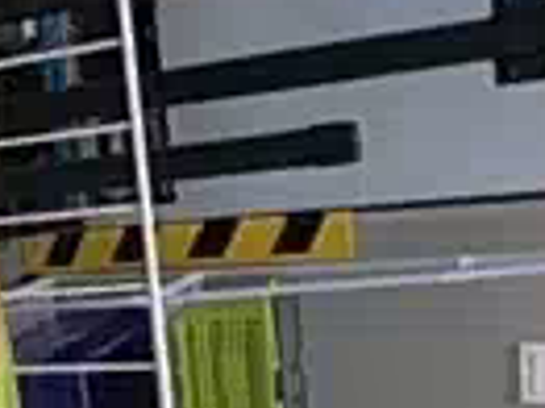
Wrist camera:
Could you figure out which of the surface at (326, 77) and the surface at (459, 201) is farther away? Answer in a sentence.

From the camera's viewpoint, the farther of the surface at (326, 77) and the surface at (459, 201) is the surface at (459, 201).

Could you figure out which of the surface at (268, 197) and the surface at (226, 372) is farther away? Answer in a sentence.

From the camera's viewpoint, the farther of the surface at (268, 197) and the surface at (226, 372) is the surface at (268, 197).

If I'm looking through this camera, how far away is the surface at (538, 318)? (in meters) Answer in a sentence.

Along the camera's viewing axis, the surface at (538, 318) is 1.90 meters out.

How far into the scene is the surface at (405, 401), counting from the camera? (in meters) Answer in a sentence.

The surface at (405, 401) lies at roughly 1.97 meters from the camera.

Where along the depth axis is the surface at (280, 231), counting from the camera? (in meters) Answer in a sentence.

From where the picture was taken, the surface at (280, 231) is about 2.01 meters away.

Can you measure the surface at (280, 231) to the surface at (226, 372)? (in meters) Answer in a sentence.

The surface at (280, 231) and the surface at (226, 372) sit about 0.41 meters from each other.

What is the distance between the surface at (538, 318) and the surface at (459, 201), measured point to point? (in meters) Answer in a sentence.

From the surface at (538, 318) to the surface at (459, 201) it is 0.28 meters.

